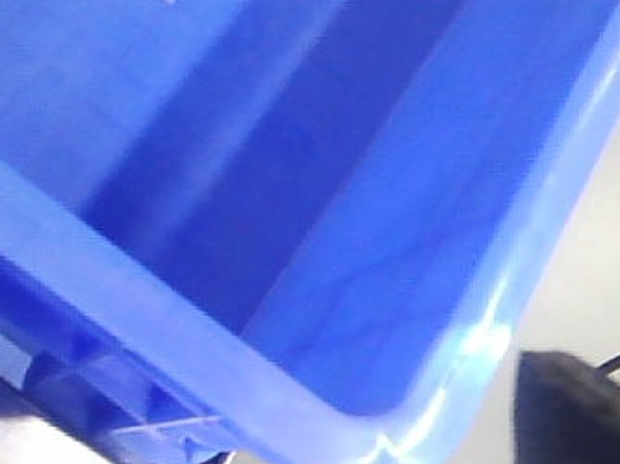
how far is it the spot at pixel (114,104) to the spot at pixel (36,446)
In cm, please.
13.6 centimetres

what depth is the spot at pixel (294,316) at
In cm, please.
31.5 centimetres

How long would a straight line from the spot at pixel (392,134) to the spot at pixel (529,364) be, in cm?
27.6 centimetres

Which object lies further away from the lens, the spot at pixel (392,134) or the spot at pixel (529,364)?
The spot at pixel (392,134)

